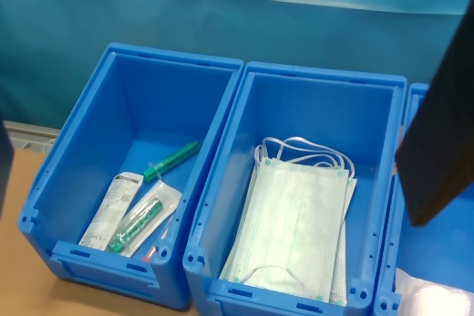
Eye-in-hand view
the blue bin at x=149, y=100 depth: 0.659 m
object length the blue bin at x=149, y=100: 0.260 m
